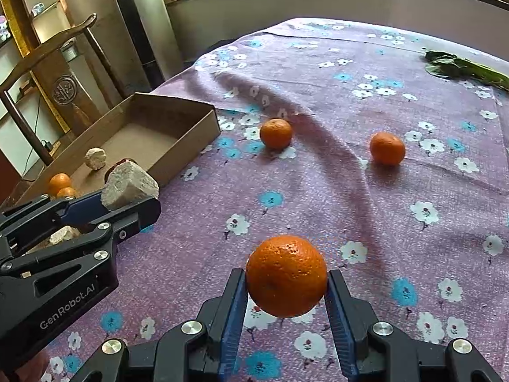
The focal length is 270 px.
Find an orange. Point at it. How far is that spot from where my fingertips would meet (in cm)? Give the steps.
Where the fingertips would meet: at (285, 280), depth ~ 12.9 cm
Orange: at (287, 276), depth ~ 10.3 cm
Ahead = object depth - fingertip depth = 10.3 - 12.9 = -2.6 cm
Right of the fingertips ~ 0.1 cm
Down from the fingertips ~ -0.9 cm
Total distance = sqrt(ahead**2 + right**2 + down**2) = sqrt((-2.6)**2 + 0.1**2 + (-0.9)**2) = 2.8 cm
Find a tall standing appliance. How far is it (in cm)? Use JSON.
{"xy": [129, 3], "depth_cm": 119.6}
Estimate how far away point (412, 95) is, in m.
0.321
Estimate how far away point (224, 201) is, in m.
0.252
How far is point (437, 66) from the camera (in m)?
0.361
